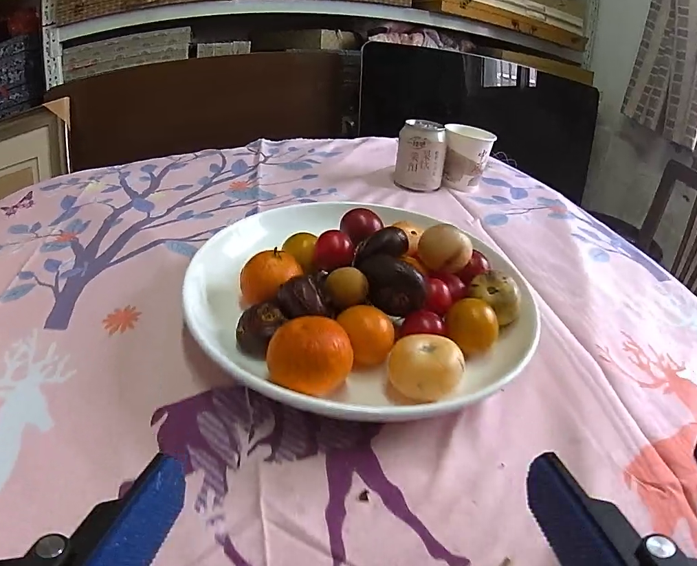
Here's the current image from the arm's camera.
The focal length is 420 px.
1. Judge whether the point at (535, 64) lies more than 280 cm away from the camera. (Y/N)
N
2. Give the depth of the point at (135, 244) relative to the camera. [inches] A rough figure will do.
approximately 15 in
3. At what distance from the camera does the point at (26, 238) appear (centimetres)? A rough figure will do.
approximately 40 cm
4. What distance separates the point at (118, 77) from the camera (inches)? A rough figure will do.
approximately 39 in
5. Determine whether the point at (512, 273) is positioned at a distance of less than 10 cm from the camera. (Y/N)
N
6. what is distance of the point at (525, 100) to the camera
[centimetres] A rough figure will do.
approximately 130 cm
